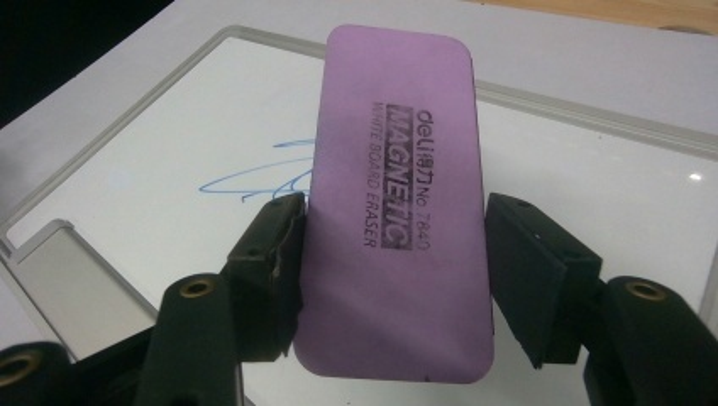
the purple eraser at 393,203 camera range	0.095 metres
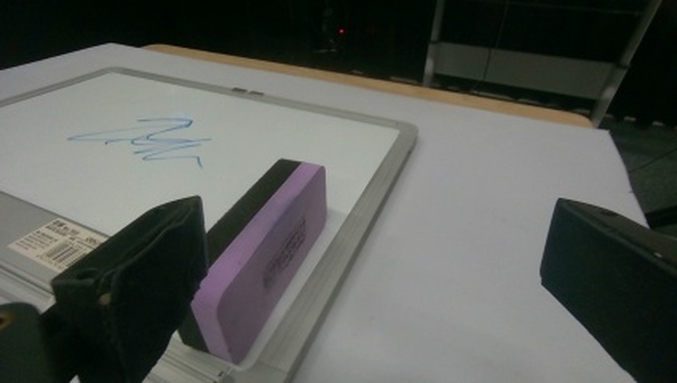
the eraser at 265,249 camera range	0.164 metres
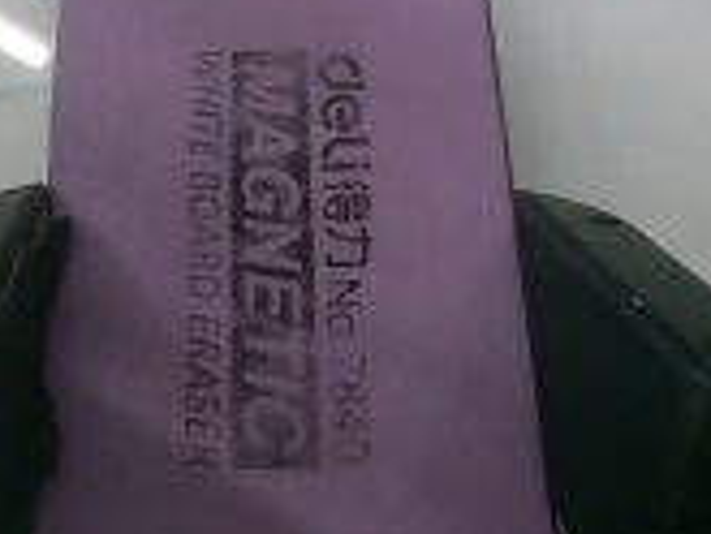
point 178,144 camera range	0.089 metres
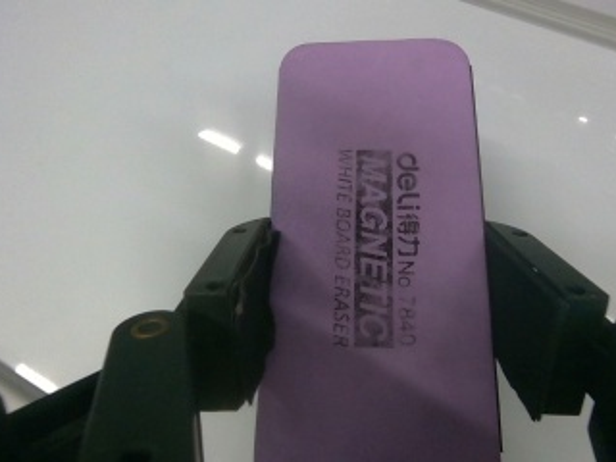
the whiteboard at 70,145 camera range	0.188 metres
